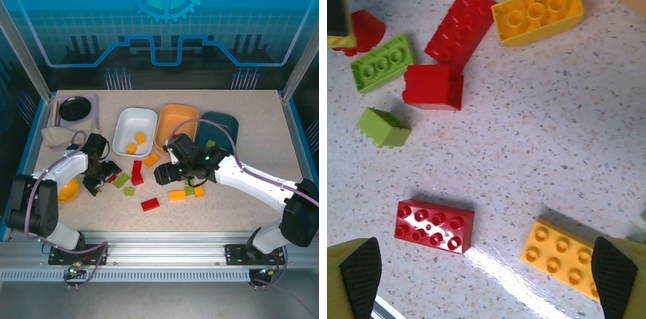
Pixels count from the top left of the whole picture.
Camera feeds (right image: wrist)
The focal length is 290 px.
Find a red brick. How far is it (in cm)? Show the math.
Position in the image: (434, 225)
Opposite edges: (396, 219), (472, 233)
Apparent span = √((472 − 396)² + (233 − 219)²) = 77 px
True span ≈ 6.5 cm
Distance = focal length × true span / apparent span = 290 × 6.5 / 77 = 24.5 cm
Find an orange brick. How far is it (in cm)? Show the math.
Position in the image: (562, 256)
Opposite edges: (557, 279), (579, 238)
Apparent span = √((579 − 557)² + (279 − 238)²) = 47 px
True span ≈ 3.3 cm
Distance = focal length × true span / apparent span = 290 × 3.3 / 47 = 20.4 cm
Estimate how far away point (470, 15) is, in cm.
23.2
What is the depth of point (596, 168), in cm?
21.7
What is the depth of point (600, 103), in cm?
21.9
